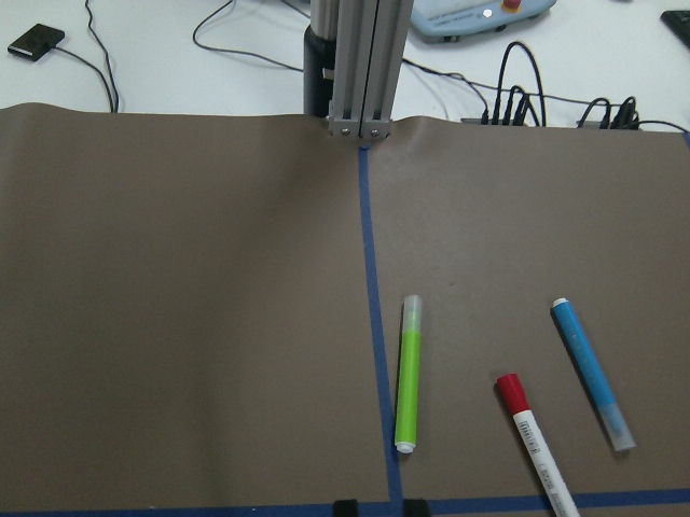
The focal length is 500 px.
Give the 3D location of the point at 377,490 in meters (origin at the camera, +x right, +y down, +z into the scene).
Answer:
(0.024, 0.168, 0.366)

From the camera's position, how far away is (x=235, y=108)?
0.72m

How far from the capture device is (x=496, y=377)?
1.379ft

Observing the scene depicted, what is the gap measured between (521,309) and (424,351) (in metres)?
0.10

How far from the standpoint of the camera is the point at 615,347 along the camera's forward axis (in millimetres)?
444

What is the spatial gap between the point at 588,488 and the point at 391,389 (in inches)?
6.47

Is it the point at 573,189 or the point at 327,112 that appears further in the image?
the point at 327,112

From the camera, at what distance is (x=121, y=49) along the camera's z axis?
0.77m

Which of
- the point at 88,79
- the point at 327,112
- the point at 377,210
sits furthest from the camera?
the point at 88,79

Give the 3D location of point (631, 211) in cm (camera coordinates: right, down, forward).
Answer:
(30.3, -5.2, 53.0)

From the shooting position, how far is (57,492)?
347 mm

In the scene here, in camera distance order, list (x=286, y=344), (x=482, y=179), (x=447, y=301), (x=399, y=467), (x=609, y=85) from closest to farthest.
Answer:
(x=399, y=467), (x=286, y=344), (x=447, y=301), (x=482, y=179), (x=609, y=85)

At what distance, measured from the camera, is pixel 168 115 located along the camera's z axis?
54.7cm

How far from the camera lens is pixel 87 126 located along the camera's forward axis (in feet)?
1.73

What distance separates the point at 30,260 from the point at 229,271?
6.83 inches

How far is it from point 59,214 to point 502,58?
69.9cm

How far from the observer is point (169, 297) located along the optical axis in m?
0.43

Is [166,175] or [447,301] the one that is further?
[166,175]

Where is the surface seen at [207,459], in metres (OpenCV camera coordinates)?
(-0.101, 0.146, 0.367)

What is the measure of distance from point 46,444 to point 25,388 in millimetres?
50

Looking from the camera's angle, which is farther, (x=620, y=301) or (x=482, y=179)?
(x=482, y=179)

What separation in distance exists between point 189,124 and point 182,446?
33.7 centimetres

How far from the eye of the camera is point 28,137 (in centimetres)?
51.4
